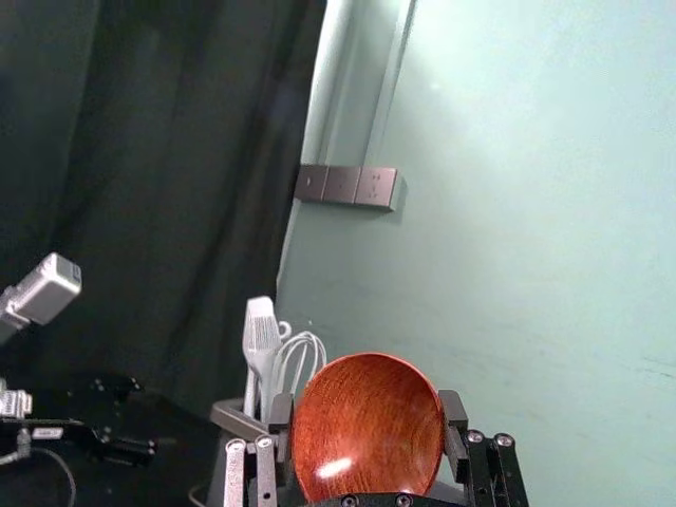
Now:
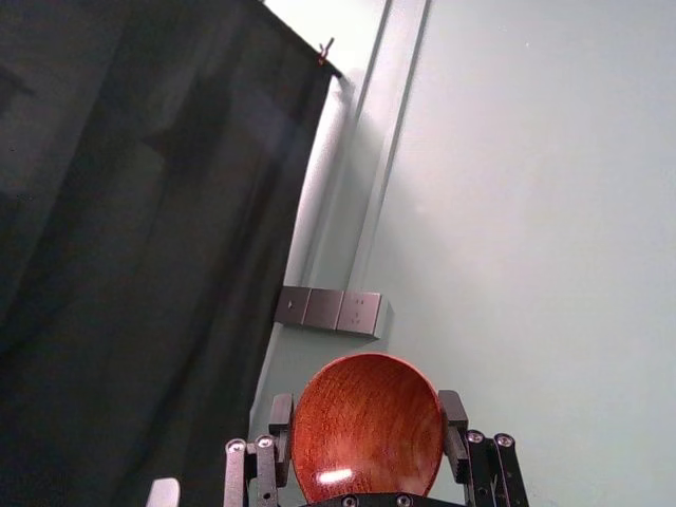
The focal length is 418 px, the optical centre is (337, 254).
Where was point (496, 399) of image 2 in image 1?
[498, 258]
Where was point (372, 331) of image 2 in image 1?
[388, 203]
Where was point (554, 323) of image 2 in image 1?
[555, 191]
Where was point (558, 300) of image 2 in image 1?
[561, 171]
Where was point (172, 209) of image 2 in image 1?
[194, 85]
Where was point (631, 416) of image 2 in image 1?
[611, 266]
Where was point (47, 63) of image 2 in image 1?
out of view
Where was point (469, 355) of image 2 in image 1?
[476, 221]
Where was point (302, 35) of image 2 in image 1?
out of view
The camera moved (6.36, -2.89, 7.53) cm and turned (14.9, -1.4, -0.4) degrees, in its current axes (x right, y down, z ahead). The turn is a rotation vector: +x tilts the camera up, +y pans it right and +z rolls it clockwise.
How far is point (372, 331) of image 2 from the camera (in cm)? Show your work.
Same point in image 1: (388, 203)
Lens distortion: small
With the camera's turn undone = (388, 203) rotated by (-14.9, 1.4, 0.4) degrees = (399, 313)
Parallax in x = 399 - 372 = 27 px
Pixels from centre = 399 - 337 = 62 px
Depth = (focal length × move right - pixels from centre × move ahead) / parallax = (418 × 6.36 - 62 × 7.53) / 27 = (2658.48 - 466.86) / 27 = 2191.62 / 27 = 81.2 cm
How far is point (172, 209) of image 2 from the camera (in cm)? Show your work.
Same point in image 1: (194, 85)
Lens distortion: small
With the camera's turn undone = (194, 85) rotated by (-14.9, 1.4, 0.4) degrees = (215, 202)
Parallax in x = 215 - 172 = 43 px
Pixels from centre = 215 - 337 = -122 px
Depth = (focal length × move right - pixels from centre × move ahead) / parallax = (418 × 6.36 - (-122) × 7.53) / 43 = (2658.48 - (-918.66)) / 43 = 3577.14 / 43 = 83.2 cm
